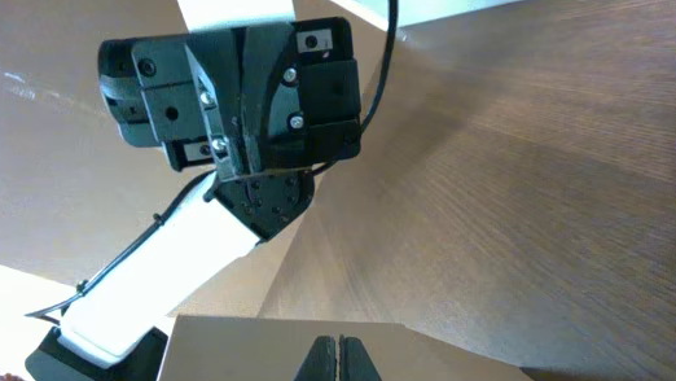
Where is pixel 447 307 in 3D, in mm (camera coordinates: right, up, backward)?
(101, -108, -383)

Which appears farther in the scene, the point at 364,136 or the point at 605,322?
the point at 364,136

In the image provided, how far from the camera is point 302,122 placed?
0.663 feet

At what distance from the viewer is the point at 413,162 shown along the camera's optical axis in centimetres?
55.9

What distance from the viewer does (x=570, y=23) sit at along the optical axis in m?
0.38

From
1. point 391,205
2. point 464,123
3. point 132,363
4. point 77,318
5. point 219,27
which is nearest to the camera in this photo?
point 219,27

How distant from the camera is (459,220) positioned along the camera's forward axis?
0.42 metres

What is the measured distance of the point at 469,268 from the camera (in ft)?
1.23

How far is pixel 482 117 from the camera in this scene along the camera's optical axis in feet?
1.47

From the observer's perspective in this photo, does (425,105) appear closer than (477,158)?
No

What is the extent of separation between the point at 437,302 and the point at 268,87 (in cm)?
29.7

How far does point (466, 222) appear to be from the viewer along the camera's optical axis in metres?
0.41

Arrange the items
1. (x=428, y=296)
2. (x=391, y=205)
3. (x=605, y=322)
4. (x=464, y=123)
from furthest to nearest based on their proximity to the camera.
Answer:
(x=391, y=205) → (x=464, y=123) → (x=428, y=296) → (x=605, y=322)

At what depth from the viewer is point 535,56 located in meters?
0.40

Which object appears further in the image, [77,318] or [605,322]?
[77,318]

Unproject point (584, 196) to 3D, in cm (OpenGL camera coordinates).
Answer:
(17.3, -0.4, -29.2)

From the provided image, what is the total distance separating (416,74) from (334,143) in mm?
497

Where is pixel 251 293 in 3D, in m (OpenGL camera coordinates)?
(-0.212, -0.254, -1.031)

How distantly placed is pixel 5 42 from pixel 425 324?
0.87 m

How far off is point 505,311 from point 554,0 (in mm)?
305

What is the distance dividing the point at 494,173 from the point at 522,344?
0.16m

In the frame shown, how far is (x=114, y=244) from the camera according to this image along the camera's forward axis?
2.849 ft

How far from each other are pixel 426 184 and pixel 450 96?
0.400 feet
